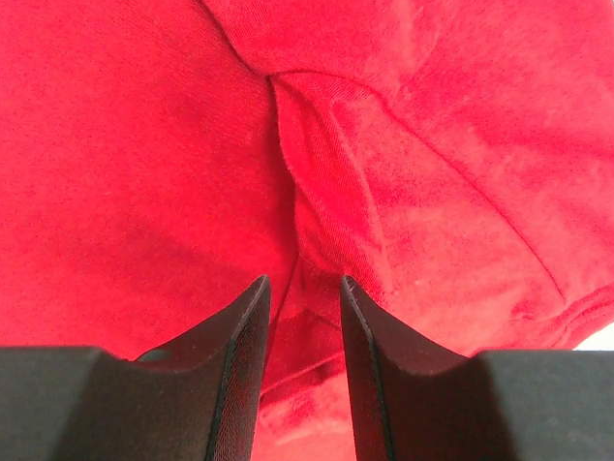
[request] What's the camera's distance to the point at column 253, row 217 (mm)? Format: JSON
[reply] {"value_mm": 160}
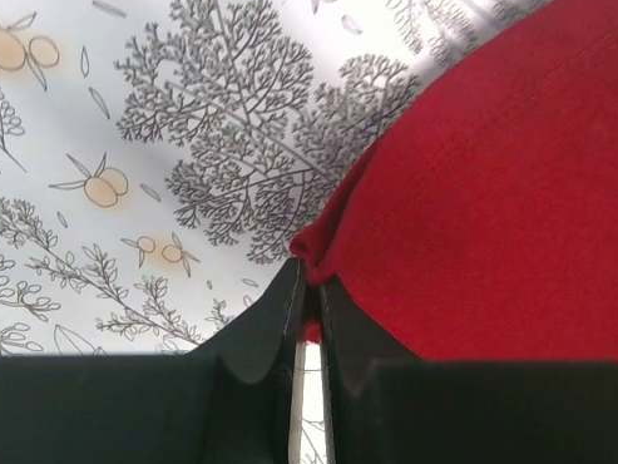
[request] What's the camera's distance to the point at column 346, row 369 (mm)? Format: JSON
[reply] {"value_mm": 72}
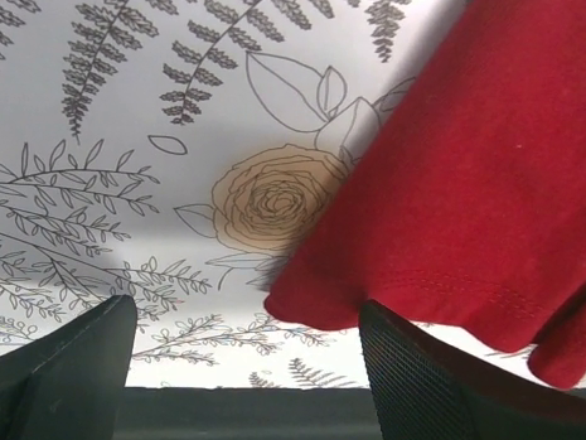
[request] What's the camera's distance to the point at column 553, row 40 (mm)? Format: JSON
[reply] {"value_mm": 102}
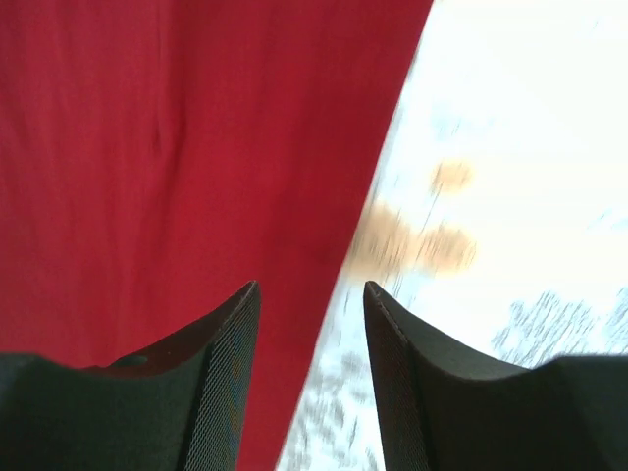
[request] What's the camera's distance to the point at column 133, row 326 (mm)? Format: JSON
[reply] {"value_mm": 260}
